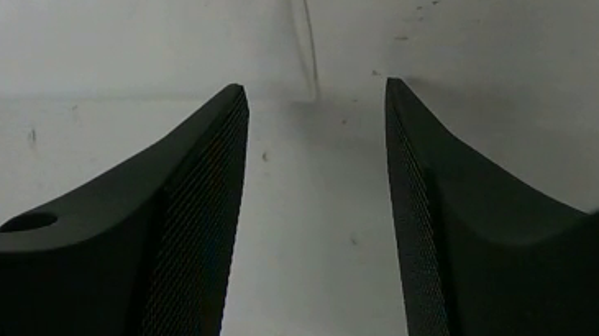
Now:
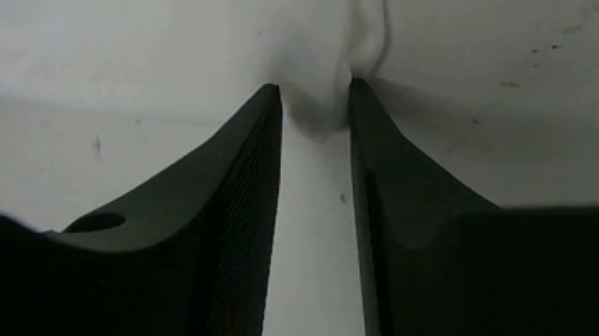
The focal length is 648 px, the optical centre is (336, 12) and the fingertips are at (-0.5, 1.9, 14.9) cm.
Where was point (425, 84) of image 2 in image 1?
[335, 44]
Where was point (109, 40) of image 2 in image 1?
[47, 32]
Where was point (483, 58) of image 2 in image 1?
[380, 16]
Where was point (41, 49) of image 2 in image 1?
out of view
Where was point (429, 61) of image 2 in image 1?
[337, 23]
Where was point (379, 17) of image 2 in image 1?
out of view
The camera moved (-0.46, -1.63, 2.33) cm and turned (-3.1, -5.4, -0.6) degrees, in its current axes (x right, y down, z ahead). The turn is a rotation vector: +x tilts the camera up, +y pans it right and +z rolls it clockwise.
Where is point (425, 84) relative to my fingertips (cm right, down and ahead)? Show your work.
Same point in image 1: (335, 44)
Lens distortion: small
Without the rotation = (335, 44) rotated by (3.1, 5.4, 0.6) degrees = (396, 9)
Shift in y = 9 − 84 = -75 px
Pixels from centre = 9 − 12 = -3 px
Depth = (focal length × move down − pixels from centre × move ahead) / shift = (648 × (-1.63) − (-3) × 2.33) / (-75) = (-1056.24 − (-6.99)) / (-75) = -1049.25 / (-75) = 14.0 cm
Right of the camera = (x − centre x) × depth / focal length = (425 − 336) × 14.0 / 648 = 1.9 cm
Down from the camera = (y − centre y) × depth / focal length = (84 − 12) × 14.0 / 648 = 1.6 cm
Offset = (right, down, depth) − fingertips = (1.9, 1.6, 14.0) − (-0.5, 1.9, 14.9) = (2.4, -0.3, -0.9) cm
Between the fingers? maybe
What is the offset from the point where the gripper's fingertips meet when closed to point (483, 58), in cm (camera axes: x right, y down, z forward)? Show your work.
Same point in image 1: (380, 16)
Lens distortion: small
Without the rotation = (380, 16) rotated by (3.1, 5.4, 0.6) degrees = (442, -18)
Shift in y = -18 − 58 = -76 px
Pixels from centre = -18 − 12 = -30 px
Depth = (focal length × move down − pixels from centre × move ahead) / shift = (648 × (-1.63) − (-30) × 2.33) / (-76) = (-1056.24 − (-69.9)) / (-76) = -986.34 / (-76) = 13.0 cm
Right of the camera = (x − centre x) × depth / focal length = (483 − 336) × 13.0 / 648 = 2.9 cm
Down from the camera = (y − centre y) × depth / focal length = (58 − 12) × 13.0 / 648 = 0.9 cm
Offset = (right, down, depth) − fingertips = (2.9, 0.9, 13.0) − (-0.5, 1.9, 14.9) = (3.4, -1.0, -1.9) cm
Between the fingers? no
